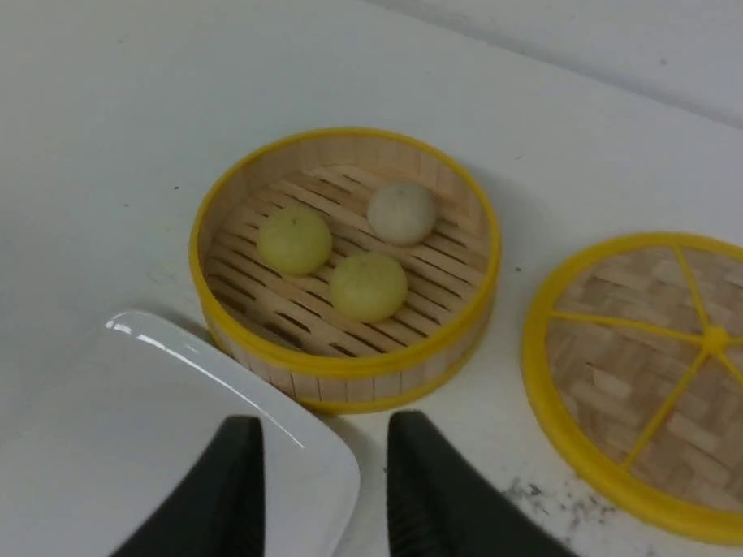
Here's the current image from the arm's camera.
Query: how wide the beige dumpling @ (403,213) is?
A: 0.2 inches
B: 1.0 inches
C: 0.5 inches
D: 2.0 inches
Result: D: 2.0 inches
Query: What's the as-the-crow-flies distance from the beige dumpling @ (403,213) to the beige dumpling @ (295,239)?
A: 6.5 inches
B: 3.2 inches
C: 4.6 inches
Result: B: 3.2 inches
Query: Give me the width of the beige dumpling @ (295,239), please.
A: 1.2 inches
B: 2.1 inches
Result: B: 2.1 inches
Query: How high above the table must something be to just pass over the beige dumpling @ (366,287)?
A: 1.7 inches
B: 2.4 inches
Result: B: 2.4 inches
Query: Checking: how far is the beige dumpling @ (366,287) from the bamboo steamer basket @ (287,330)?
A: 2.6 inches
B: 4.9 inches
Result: A: 2.6 inches
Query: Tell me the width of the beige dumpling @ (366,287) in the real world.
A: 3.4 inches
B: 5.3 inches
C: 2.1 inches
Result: C: 2.1 inches
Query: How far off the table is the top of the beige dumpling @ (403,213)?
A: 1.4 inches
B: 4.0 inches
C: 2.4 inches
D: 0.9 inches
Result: C: 2.4 inches
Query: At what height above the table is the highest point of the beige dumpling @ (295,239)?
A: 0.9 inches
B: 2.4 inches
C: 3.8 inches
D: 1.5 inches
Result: B: 2.4 inches
